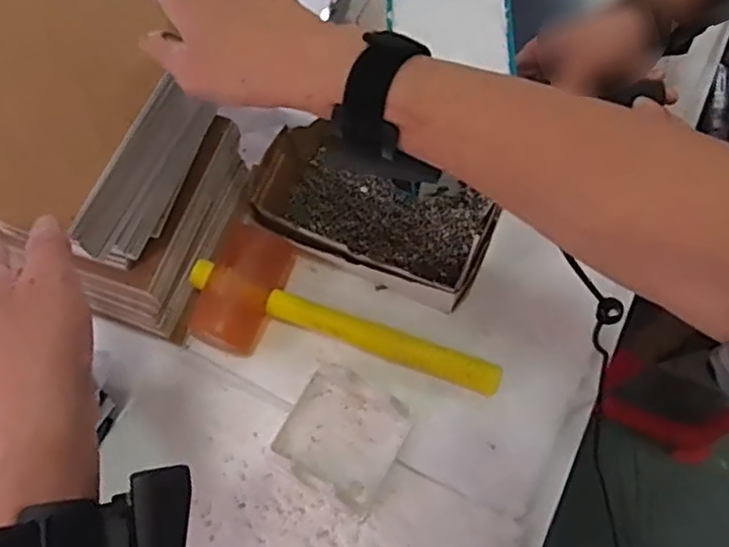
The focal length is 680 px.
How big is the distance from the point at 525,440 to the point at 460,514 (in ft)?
0.321

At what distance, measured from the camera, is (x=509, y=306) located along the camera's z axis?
710mm

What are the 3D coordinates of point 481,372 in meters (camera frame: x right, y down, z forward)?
(0.112, 0.095, 0.653)

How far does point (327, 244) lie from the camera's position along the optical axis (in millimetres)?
673

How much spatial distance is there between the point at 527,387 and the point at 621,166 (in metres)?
0.438

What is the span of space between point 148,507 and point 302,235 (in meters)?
0.371

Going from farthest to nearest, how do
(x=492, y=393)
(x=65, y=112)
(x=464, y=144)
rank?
(x=492, y=393) > (x=65, y=112) > (x=464, y=144)

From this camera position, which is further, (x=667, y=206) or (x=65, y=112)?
(x=65, y=112)

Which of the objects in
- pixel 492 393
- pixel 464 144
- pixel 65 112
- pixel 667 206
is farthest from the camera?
pixel 492 393

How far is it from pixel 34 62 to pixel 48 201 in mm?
124

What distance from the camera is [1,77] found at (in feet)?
1.654

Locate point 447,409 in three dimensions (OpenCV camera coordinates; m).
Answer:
(0.082, 0.134, 0.672)

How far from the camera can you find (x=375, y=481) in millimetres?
645

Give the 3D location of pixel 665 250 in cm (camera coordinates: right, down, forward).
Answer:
(12.9, -1.0, 28.9)

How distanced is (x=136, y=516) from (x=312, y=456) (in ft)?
1.083

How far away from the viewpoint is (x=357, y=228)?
71.8 cm

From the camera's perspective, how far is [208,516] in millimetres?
635

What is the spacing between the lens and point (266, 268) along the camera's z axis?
672 millimetres

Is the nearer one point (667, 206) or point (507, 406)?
point (667, 206)

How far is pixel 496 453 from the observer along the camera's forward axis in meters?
0.662

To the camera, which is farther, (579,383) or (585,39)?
(579,383)

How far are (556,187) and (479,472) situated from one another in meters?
0.419

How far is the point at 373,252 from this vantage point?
2.312 feet
